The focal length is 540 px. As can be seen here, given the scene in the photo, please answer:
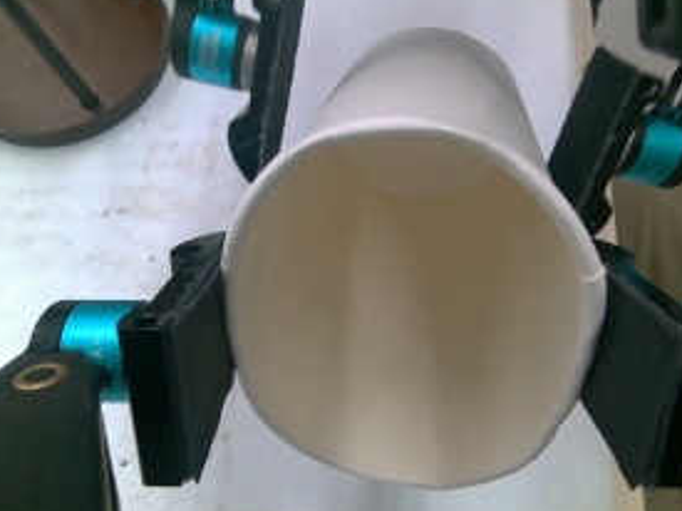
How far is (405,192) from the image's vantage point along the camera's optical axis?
15.1 cm

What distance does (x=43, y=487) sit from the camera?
0.052 m

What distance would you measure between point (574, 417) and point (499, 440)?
124 mm

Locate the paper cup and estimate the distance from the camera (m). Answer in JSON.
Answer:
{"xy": [415, 276], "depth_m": 0.127}

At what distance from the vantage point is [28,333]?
219mm

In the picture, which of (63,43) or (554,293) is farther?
(63,43)

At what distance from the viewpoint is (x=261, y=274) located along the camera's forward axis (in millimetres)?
94

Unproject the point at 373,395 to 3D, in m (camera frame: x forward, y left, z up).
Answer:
(0.105, -0.006, -0.027)

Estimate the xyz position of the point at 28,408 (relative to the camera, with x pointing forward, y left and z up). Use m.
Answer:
(0.063, 0.037, -0.018)

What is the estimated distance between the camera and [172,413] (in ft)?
0.242

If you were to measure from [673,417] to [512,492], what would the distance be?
14.2 centimetres

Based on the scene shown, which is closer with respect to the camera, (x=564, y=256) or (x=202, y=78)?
(x=564, y=256)

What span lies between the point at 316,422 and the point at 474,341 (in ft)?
0.115

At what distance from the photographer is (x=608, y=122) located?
0.108 m

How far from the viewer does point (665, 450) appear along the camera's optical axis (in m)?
0.067

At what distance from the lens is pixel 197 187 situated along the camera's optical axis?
9.33 inches

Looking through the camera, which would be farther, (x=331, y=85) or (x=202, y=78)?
(x=331, y=85)

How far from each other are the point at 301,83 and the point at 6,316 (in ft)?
0.532
